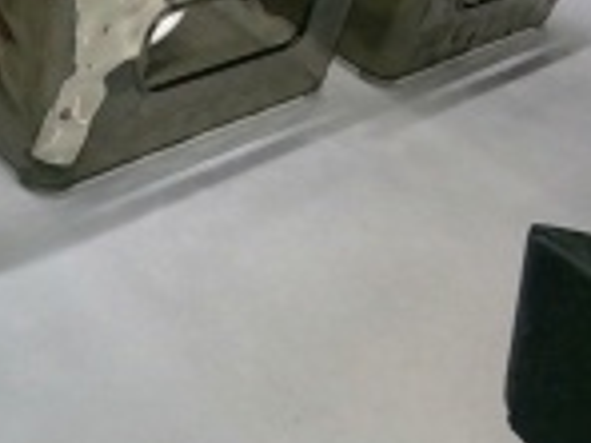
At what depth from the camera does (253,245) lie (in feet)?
0.948

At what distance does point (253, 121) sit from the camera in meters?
0.345

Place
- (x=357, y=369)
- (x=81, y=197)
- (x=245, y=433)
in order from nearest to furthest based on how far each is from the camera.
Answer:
1. (x=245, y=433)
2. (x=357, y=369)
3. (x=81, y=197)

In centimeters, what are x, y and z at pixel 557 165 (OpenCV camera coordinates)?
(10.4, -2.3, 38.1)

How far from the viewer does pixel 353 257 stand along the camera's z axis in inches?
11.79

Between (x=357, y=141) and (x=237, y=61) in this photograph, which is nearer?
(x=237, y=61)

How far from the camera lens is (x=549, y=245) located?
0.099m

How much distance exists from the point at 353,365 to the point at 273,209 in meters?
0.069

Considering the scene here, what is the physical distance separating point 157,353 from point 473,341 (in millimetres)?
102

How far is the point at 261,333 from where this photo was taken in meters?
0.260

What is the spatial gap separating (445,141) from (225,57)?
96mm

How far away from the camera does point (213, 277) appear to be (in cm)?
27.2

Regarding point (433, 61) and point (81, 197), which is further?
point (433, 61)

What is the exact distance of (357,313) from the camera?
28.0 cm

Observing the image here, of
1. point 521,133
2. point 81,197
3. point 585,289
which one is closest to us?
point 585,289

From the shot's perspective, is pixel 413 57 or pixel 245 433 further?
pixel 413 57

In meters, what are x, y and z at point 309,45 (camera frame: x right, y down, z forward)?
(0.004, -0.068, 0.341)

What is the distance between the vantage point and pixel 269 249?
0.952 ft

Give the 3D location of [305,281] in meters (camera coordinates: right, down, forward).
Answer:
(0.002, 0.019, 0.283)

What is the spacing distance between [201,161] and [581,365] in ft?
0.761

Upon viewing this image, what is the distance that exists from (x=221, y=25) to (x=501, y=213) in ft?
0.442

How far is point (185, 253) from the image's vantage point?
10.87 inches
